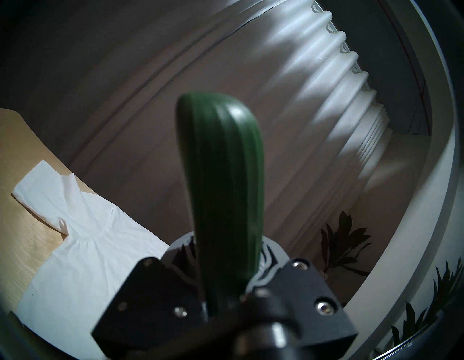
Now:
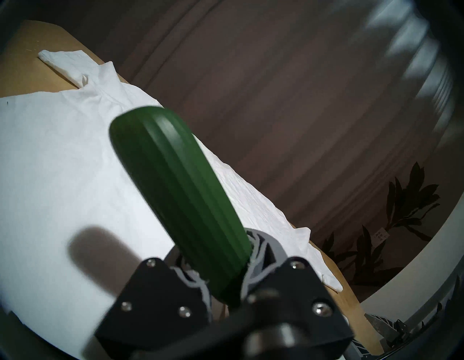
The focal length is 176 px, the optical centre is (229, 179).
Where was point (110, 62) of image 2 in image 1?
[73, 175]
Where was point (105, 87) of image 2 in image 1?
[75, 213]
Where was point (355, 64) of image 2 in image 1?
[285, 136]
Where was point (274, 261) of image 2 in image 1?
on the gripper
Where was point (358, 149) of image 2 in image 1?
[290, 205]
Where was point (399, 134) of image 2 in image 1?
[326, 188]
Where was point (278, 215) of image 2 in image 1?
hidden
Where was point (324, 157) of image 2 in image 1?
[263, 215]
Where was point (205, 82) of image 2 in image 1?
[155, 155]
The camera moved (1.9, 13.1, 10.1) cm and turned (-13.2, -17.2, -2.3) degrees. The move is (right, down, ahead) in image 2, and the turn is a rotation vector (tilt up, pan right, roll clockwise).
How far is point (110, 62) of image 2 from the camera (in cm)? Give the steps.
Match in image 1: (73, 175)
Lens distortion: too large to triangulate
Depth by eye: about 30.9 cm
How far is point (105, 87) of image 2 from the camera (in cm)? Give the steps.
Match in image 1: (75, 213)
Lens distortion: too large to triangulate
Depth by eye: about 25.2 cm
